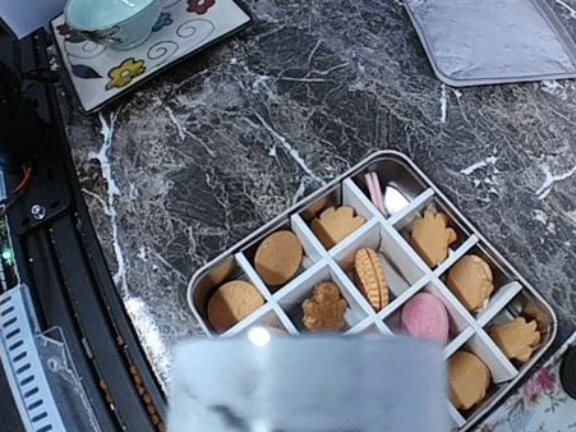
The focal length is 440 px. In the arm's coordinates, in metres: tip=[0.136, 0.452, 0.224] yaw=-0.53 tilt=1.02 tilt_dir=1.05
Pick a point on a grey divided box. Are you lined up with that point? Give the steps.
Grey divided box: pixel (409, 192)
Where the gripper would land, going straight down: (318, 400)
Error right in the image ≈ 0.068 m
Error up in the image ≈ 0.144 m
Image right, in the arm's axes = (cos(yaw), sin(yaw)) = (cos(-0.53), sin(-0.53)) = (0.863, -0.506)
Image up, in the arm's axes = (-sin(yaw), cos(yaw)) = (0.506, 0.863)
Move = error right × image right + error up × image up = 0.068 × (0.863, -0.506) + 0.144 × (0.506, 0.863) = (0.132, 0.090) m
Goal = tip + move = (0.136, 0.452) + (0.132, 0.090) = (0.268, 0.542) m
Distance to move = √(0.132² + 0.090²) = 0.160 m
Lined up (within 0.02 m)? 0.160 ≥ 0.02, so no
